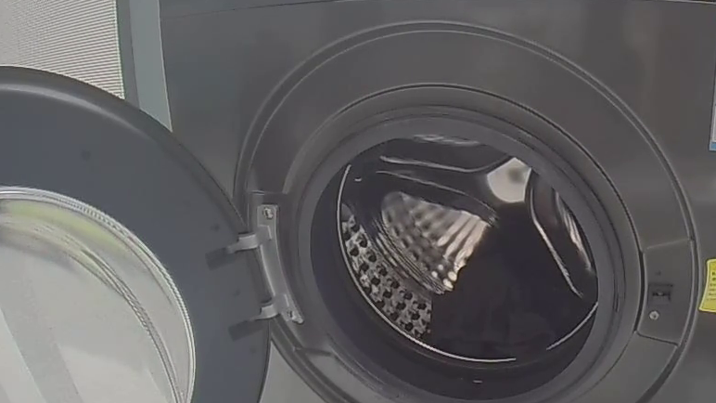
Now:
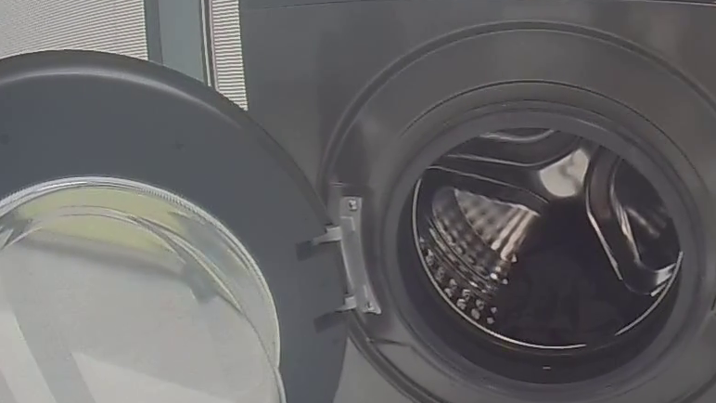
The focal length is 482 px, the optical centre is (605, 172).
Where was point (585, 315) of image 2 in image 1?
[517, 327]
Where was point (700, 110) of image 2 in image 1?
[609, 114]
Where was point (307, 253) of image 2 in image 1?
[219, 261]
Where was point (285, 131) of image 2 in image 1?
[205, 138]
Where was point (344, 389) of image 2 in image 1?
[268, 398]
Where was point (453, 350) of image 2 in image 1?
[376, 361]
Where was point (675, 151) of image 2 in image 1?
[585, 158]
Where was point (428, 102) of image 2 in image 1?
[332, 108]
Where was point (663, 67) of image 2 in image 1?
[566, 67]
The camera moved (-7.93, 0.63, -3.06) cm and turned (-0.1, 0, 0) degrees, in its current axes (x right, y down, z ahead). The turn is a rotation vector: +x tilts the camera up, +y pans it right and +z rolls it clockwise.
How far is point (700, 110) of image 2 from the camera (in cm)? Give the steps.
Same point in image 1: (609, 114)
Lens distortion: small
With the camera's turn undone = (609, 114) rotated by (0.1, 0, 0) degrees = (609, 113)
Disparity in x = 609 − 700 = -91 px
Pixels from centre = 609 − 605 = 4 px
Depth = (focal length × move right − pixels from centre × move ahead) / disparity = (482 × (-7.93) − 4 × (-3.06)) / (-91) = (-3822.26 − (-12.24)) / (-91) = -3810.02 / (-91) = 41.9 cm
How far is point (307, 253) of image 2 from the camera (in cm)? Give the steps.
Same point in image 1: (219, 261)
Lens distortion: too large to triangulate
Depth by eye ≈ 39.3 cm
